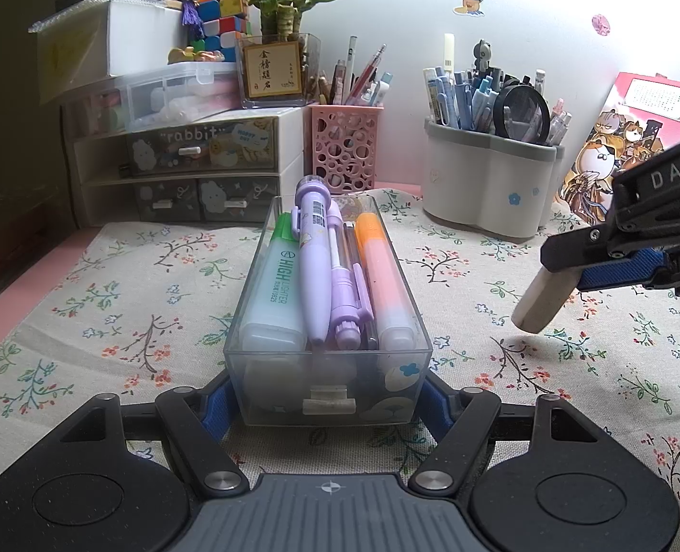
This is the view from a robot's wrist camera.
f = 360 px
**Question:** Would you say the spot at (397, 396) or the potted bamboo at (283, 3) is farther from the camera?
**Answer:** potted bamboo at (283, 3)

**Question:** In this image, which is closer: the puzzle cube at (220, 17) or the spot at (216, 302)?
**Answer:** spot at (216, 302)

**Question:** What depth does the camera see the spot at (320, 207) at? I need it in centimetres. Leave out the unit.
**Answer:** 18.6

**Question:** the depth at the spot at (216, 457)? I need it in centimetres. Leave out the unit.
**Answer:** 6.4

**Question:** What is the depth value of the spot at (430, 229)? I need it in centimetres. Leave out the unit.
**Answer:** 31.5

